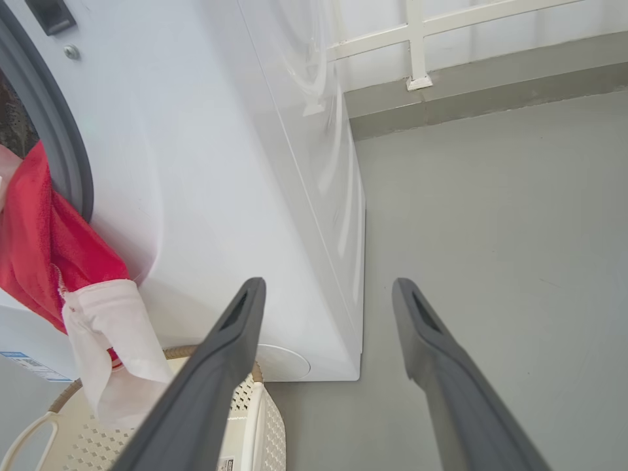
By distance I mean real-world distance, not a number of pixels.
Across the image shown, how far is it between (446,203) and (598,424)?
456 millimetres

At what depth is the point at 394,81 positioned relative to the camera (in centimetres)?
113.4

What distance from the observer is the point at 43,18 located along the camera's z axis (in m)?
0.190

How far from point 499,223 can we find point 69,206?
2.122 feet

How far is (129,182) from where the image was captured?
0.858ft

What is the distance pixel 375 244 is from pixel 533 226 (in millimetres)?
286

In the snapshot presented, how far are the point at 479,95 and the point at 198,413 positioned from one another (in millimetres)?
1066

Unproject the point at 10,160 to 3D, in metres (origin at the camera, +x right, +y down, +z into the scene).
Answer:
(-0.261, -0.065, 0.276)

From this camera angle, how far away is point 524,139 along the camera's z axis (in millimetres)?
790

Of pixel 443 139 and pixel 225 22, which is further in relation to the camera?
pixel 443 139

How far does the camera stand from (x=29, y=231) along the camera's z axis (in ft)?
0.859

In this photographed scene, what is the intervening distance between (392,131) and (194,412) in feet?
3.443

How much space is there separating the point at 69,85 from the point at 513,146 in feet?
2.816

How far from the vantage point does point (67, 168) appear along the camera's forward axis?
26.0cm

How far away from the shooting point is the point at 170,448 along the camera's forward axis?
5.2 cm

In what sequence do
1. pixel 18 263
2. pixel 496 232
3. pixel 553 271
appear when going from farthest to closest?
pixel 496 232 > pixel 553 271 > pixel 18 263

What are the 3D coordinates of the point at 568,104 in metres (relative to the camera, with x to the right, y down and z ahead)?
(0.672, -0.346, 0.850)

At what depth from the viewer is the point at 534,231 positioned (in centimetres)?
56.4

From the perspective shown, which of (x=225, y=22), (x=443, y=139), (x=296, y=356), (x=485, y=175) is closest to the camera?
(x=225, y=22)

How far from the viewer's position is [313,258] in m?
0.284

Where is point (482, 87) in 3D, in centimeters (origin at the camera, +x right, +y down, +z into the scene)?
(46.6, -41.1, 91.3)

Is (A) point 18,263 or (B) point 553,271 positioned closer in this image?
(A) point 18,263

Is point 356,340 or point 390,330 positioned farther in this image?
point 390,330
